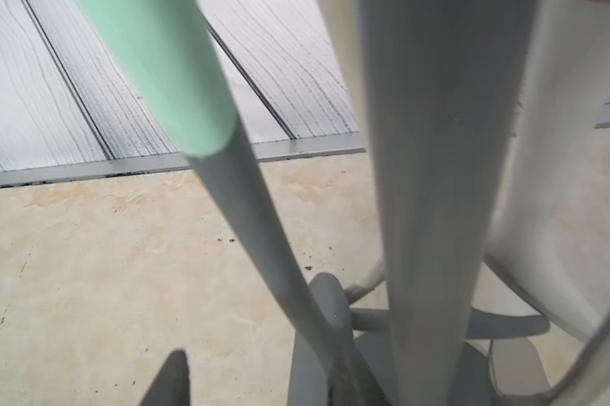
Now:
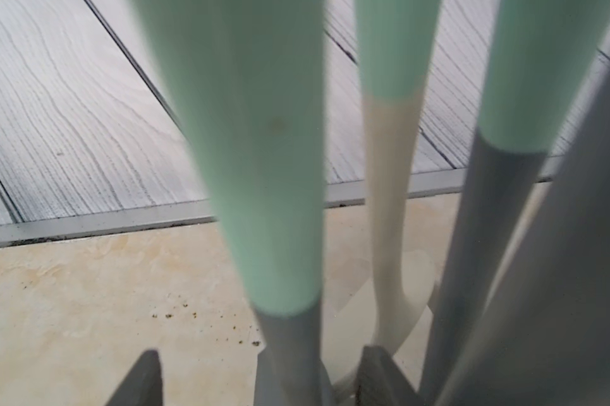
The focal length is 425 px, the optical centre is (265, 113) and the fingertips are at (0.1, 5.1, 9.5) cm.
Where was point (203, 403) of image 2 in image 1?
[259, 313]
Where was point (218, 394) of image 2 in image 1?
[272, 308]
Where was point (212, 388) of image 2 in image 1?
[267, 302]
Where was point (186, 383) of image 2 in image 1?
[245, 296]
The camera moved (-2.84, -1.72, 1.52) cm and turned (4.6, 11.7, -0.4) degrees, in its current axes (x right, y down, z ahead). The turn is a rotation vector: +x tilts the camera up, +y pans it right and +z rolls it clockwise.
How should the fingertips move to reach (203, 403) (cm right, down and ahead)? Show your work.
Match in image 1: (259, 313)
Lens distortion: small, but non-square pixels can throw off triangulation
Estimated depth: about 30.5 cm
Right of the camera: about -4.4 cm
Down from the camera: about 19.3 cm
From the fingertips = (right, down, depth) - fingertips = (-4.4, 19.3, 30.5) - (0.1, 5.1, 9.5) = (-4.5, 14.2, 21.0) cm
Between the fingers? no
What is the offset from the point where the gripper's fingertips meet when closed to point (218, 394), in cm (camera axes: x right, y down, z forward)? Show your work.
Match in image 1: (272, 308)
Lens distortion: small, but non-square pixels can throw off triangulation
Estimated depth: about 30.7 cm
Right of the camera: about -3.4 cm
Down from the camera: about 18.9 cm
From the fingertips = (right, down, depth) - fingertips = (-3.4, 18.9, 30.7) - (0.1, 5.1, 9.5) = (-3.5, 13.8, 21.2) cm
Between the fingers? no
